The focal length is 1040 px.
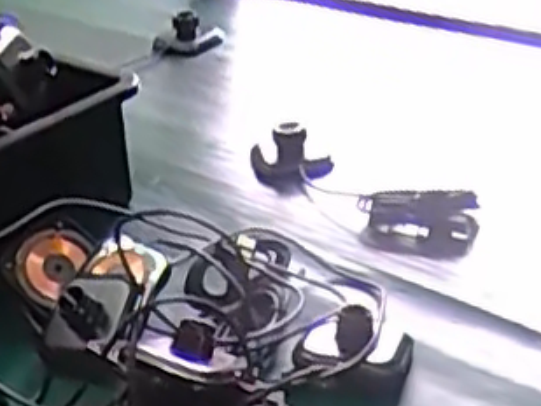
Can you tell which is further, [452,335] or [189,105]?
[189,105]

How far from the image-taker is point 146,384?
0.51 m

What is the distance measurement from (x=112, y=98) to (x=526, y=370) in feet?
1.07

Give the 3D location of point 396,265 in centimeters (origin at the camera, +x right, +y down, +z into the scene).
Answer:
(7.7, 3.8, 63.7)

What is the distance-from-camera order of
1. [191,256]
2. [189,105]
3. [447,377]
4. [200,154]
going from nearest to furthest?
[447,377] < [191,256] < [200,154] < [189,105]

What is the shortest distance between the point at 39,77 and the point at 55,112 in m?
0.06

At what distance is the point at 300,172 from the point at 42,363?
272 millimetres

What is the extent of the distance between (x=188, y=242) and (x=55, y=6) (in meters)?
0.77

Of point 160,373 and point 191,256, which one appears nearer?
point 160,373

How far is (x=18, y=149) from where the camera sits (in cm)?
65.6

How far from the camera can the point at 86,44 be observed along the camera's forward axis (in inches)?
47.98

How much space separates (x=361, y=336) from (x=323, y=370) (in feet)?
0.11

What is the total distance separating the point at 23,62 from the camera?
0.73 meters

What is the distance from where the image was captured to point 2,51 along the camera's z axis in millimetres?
733

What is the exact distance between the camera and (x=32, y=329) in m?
0.61

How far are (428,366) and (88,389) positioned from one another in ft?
0.62

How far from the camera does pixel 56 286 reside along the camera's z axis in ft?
2.04

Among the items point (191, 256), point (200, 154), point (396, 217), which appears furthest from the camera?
point (200, 154)

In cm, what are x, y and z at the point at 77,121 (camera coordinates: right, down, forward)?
(-12.4, -5.2, 67.8)

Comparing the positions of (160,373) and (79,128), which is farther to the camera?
(79,128)

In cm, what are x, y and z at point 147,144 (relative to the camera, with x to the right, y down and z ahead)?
(-9.7, -4.6, 83.3)

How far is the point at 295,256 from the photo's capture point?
65.0 centimetres

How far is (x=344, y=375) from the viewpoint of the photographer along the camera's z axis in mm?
532
